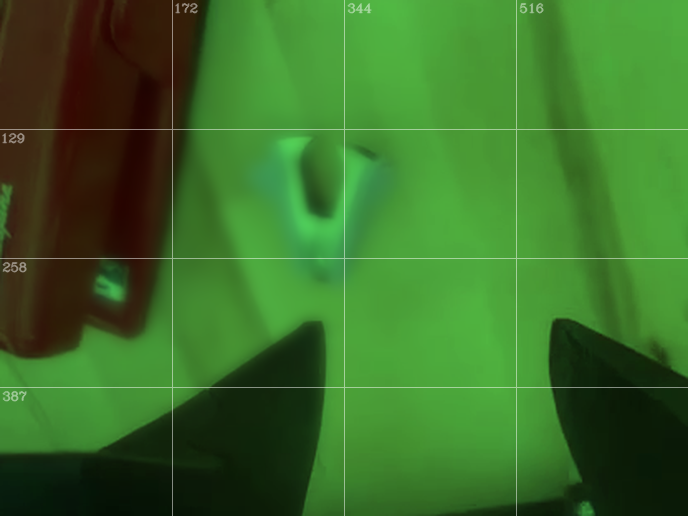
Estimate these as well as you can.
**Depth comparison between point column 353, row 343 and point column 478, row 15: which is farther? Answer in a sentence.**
That would be point column 353, row 343.

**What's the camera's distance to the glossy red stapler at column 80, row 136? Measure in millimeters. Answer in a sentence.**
It's about 166 millimeters away.

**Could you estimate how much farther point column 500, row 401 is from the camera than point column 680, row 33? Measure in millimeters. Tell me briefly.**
About 56 millimeters.

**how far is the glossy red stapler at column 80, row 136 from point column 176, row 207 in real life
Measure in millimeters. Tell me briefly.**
Best guess: 61 millimeters.

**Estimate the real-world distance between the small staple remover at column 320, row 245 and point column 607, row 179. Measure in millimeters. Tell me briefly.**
108 millimeters

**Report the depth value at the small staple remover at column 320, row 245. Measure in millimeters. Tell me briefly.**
Looks like 204 millimeters.

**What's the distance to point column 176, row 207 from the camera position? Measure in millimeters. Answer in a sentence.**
I'd say 225 millimeters.

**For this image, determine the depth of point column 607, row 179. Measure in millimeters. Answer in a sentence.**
It's roughly 184 millimeters from the lens.

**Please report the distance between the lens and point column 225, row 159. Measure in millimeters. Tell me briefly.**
About 212 millimeters.

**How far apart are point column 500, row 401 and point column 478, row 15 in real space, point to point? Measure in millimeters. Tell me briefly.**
Somewhere around 150 millimeters.

